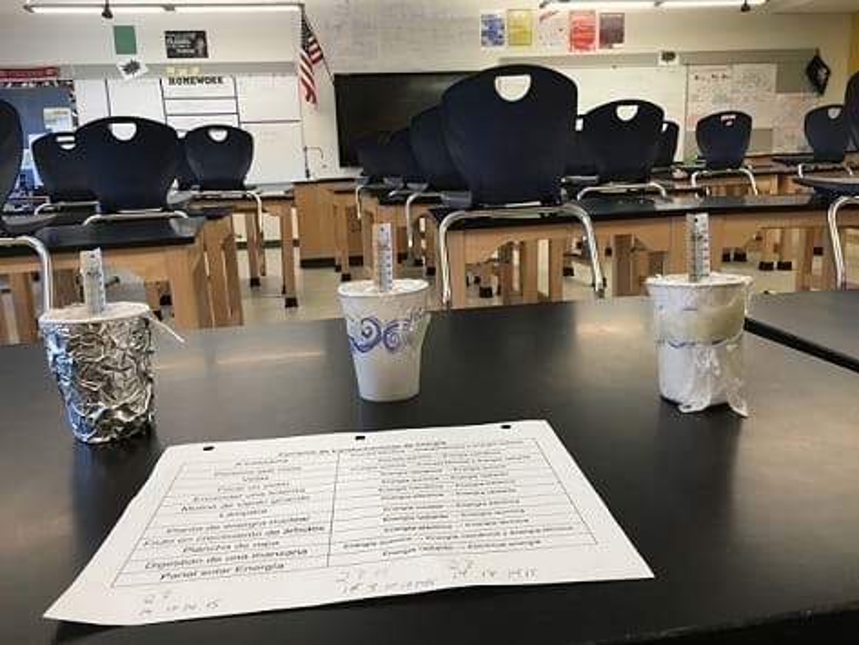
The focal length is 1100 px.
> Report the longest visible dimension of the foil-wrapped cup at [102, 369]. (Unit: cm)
8.9
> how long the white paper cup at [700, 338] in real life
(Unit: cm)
8.3
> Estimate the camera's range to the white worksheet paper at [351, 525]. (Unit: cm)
60.4
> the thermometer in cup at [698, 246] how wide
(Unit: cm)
1.5
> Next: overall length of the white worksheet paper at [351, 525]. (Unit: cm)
30.7
